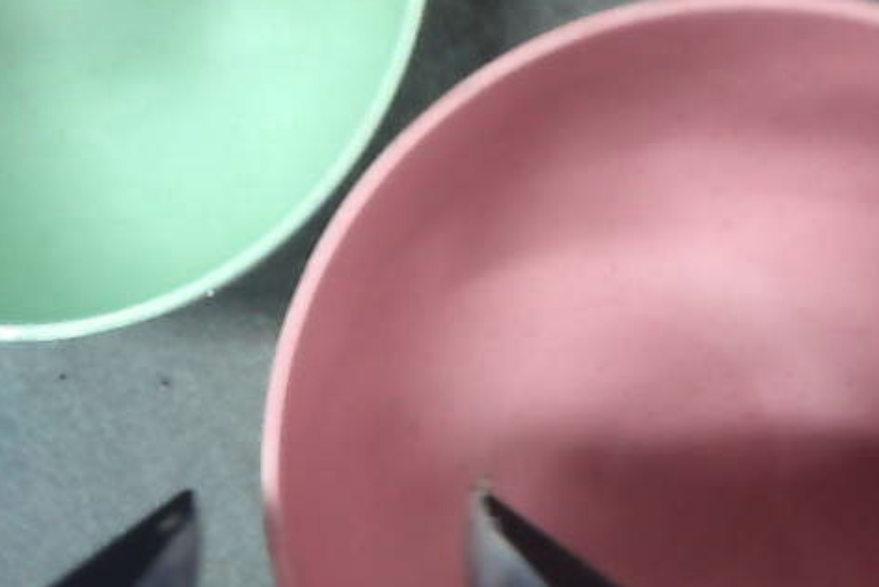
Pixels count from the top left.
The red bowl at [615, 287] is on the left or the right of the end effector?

Right.

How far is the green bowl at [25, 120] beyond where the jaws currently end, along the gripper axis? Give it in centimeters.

10.2 centimeters.

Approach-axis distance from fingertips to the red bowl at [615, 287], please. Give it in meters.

0.080 meters.

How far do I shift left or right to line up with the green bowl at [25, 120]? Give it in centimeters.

7.7 centimeters left.

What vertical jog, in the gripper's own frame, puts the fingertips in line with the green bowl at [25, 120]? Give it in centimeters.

5.0 centimeters up.

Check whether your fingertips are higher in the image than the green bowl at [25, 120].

No.

